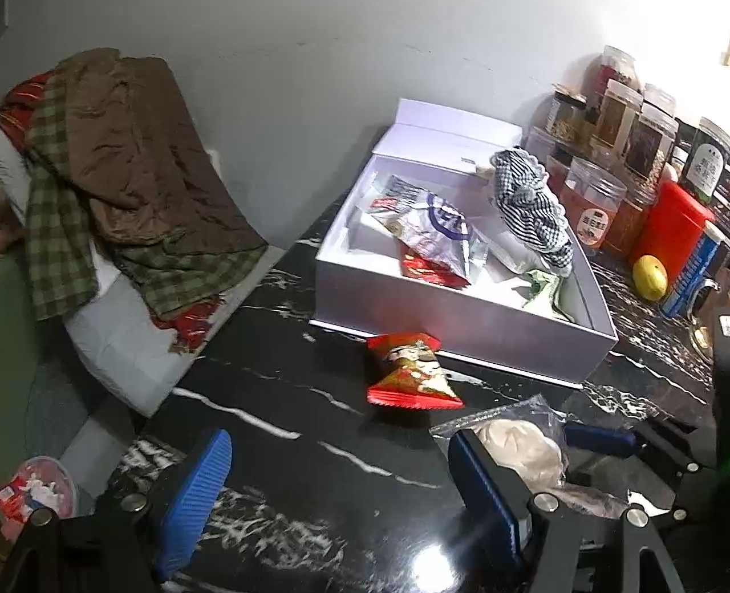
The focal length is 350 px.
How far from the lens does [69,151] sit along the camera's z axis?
1.265 ft

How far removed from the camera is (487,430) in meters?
0.188

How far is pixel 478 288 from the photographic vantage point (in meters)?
0.308

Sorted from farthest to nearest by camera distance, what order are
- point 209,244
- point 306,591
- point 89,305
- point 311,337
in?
point 209,244, point 89,305, point 311,337, point 306,591

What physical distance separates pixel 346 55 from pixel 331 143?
196 mm

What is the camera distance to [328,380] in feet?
0.726

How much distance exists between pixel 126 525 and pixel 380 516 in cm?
14.1

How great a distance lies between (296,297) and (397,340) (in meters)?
0.098

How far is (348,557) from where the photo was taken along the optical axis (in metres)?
0.140

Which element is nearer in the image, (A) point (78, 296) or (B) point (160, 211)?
(A) point (78, 296)

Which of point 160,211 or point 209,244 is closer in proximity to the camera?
point 160,211

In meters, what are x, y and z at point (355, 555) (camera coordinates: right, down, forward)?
(-0.002, 0.129, 0.141)

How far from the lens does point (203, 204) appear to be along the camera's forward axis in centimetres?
73.0

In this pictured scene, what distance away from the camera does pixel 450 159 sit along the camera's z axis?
397mm

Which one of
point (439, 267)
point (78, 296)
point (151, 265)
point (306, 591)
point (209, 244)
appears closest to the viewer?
point (306, 591)

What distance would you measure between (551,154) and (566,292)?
0.277m

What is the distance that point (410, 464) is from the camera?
0.604 ft

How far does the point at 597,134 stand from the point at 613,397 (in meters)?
0.388

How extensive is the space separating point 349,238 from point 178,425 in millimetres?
207

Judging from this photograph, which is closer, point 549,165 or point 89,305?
point 549,165

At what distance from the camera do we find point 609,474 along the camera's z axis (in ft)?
0.604

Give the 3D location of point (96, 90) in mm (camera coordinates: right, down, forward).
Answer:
(-467, -399, 411)

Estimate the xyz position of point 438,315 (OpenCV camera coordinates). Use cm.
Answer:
(4.8, 1.2, 22.8)
